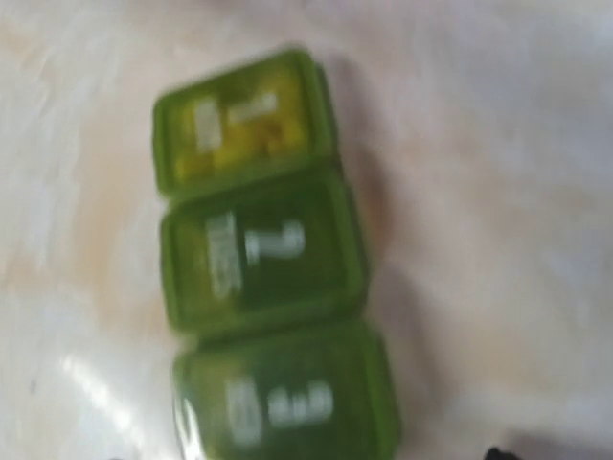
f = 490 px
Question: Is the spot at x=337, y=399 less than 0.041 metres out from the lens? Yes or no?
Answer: no

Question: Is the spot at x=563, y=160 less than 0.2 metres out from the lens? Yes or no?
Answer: yes

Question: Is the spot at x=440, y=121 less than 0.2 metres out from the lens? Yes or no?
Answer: yes

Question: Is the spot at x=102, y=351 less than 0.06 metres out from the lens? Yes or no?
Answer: no

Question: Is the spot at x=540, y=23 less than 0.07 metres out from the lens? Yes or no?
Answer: no

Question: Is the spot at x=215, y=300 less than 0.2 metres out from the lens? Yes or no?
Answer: yes

